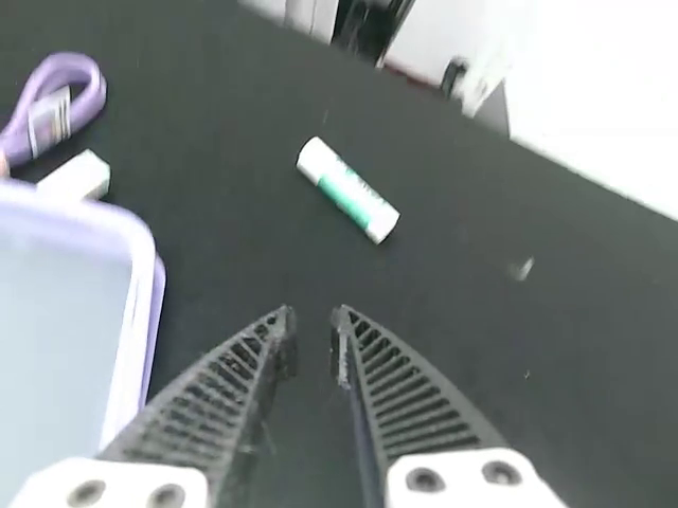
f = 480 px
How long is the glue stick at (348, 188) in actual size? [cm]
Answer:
~8.4 cm
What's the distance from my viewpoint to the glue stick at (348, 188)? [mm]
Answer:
~317 mm
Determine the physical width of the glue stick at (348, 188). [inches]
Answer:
~1.0 in
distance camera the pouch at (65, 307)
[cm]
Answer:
~22.4 cm
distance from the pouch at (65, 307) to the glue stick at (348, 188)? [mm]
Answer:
~176 mm
